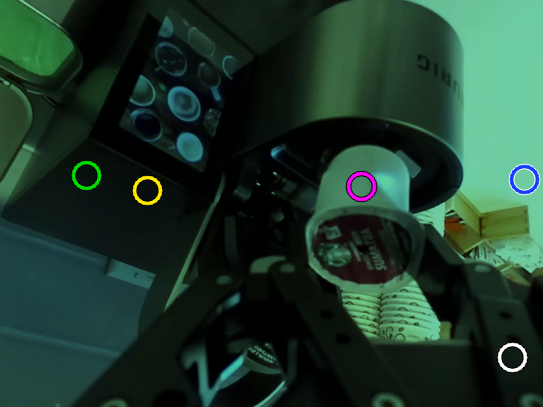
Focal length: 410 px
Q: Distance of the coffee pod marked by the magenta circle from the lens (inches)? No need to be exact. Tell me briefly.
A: Roughly 6 in.
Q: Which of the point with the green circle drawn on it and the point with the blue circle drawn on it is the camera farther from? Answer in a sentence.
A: The point with the blue circle drawn on it is the farther one.
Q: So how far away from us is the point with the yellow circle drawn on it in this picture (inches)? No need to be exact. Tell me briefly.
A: Roughly 10 in from the viewpoint.
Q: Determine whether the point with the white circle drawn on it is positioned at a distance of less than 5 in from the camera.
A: Yep.
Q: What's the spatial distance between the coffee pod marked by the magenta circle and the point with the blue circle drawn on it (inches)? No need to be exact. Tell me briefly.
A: About 28 in.
